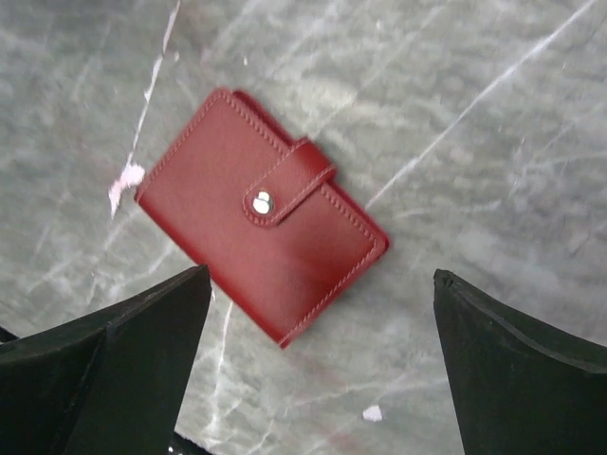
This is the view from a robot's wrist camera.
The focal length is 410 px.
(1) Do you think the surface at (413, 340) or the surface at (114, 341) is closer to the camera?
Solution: The surface at (114, 341)
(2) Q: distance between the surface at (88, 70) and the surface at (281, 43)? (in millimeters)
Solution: Approximately 107 mm
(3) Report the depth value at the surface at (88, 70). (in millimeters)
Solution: Approximately 222 mm
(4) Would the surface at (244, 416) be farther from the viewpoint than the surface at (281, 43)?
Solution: Yes
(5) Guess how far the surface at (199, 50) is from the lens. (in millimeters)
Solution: Approximately 202 mm
